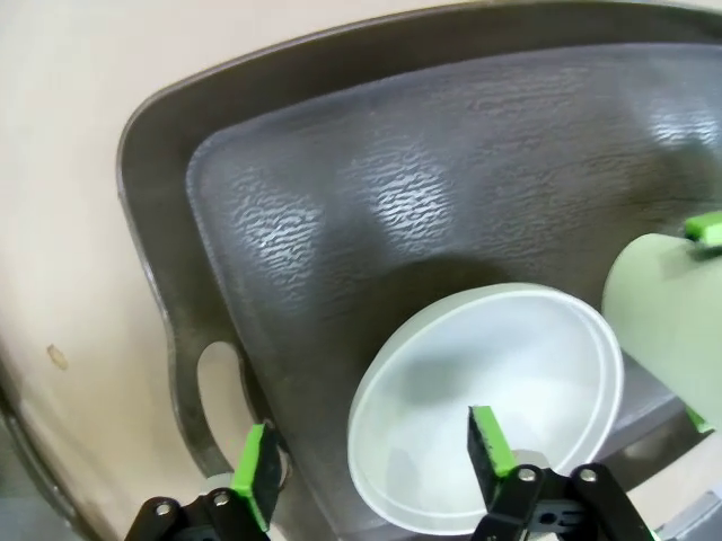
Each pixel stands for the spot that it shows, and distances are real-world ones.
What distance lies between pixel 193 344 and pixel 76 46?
0.457ft

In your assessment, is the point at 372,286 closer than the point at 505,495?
No

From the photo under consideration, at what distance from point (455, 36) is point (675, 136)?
0.158 m

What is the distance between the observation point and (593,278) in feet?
0.628

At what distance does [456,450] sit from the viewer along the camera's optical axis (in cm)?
17.8

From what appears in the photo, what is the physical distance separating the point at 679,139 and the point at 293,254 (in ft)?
0.766

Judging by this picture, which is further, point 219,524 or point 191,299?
point 191,299

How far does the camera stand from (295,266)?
16.3 cm

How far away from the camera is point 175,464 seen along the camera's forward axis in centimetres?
18.1

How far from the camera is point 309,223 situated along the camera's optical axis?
0.525 ft

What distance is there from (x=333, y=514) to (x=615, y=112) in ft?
0.858

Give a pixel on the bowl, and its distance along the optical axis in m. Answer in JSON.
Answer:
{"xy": [496, 382], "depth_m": 0.176}

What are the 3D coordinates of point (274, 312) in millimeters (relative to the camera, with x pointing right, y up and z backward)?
(-33, -14, -166)

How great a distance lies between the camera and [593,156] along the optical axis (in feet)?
0.572

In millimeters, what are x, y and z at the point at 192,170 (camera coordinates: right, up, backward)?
(-62, 41, -145)

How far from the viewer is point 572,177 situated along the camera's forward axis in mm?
175

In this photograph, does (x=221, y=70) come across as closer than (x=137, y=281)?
Yes

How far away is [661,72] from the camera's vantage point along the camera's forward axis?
0.168 m
